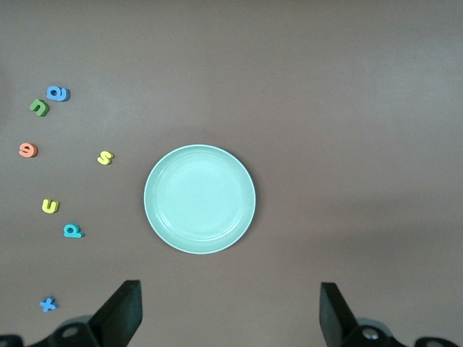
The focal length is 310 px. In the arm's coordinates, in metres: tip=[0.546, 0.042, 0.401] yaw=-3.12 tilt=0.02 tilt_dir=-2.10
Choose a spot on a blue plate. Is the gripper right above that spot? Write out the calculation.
Blue plate: at (200, 191)
Spot straight below the gripper: (242, 191)
Error right in the image ≈ -0.079 m
Error up in the image ≈ 0.000 m
Image right, in the arm's axes = (cos(yaw), sin(yaw)) = (cos(-3.12), sin(-3.12)) = (-1.000, -0.022)
Image up, in the arm's axes = (-sin(yaw), cos(yaw)) = (0.022, -1.000)
Move = error right * image right + error up * image up = -0.079 * (-1.000, -0.022) + 0.000 * (0.022, -1.000) = (0.079, 0.002) m
Target = tip + move = (0.546, 0.042) + (0.079, 0.002) = (0.625, 0.044) m
Distance to move = sqrt(0.079^2 + 0.002^2) = 0.079 m
Lined up (within 0.02 m)? 0.079 >= 0.02, so no
